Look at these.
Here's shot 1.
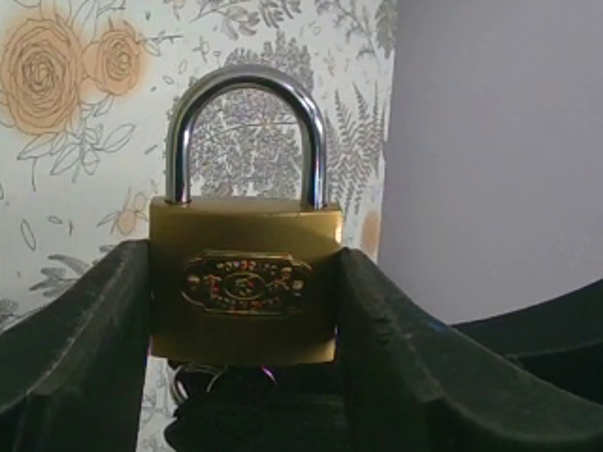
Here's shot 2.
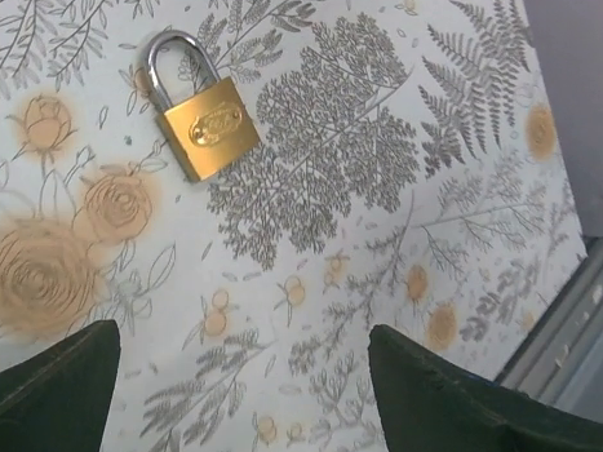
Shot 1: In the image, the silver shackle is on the left.
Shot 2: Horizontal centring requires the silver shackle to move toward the right.
